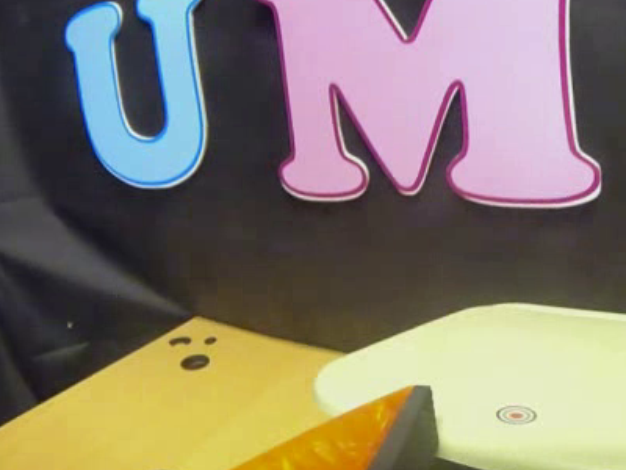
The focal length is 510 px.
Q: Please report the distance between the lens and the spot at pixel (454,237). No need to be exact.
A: 514 millimeters
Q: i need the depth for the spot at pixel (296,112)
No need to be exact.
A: 537 millimeters
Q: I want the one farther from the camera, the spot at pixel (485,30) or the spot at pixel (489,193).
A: the spot at pixel (489,193)
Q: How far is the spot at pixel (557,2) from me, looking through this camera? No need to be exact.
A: 335 millimeters
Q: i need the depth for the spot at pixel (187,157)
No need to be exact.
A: 663 millimeters
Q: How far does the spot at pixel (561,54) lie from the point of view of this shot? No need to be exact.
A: 354 millimeters
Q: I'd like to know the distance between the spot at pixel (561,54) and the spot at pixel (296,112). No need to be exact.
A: 289 millimeters
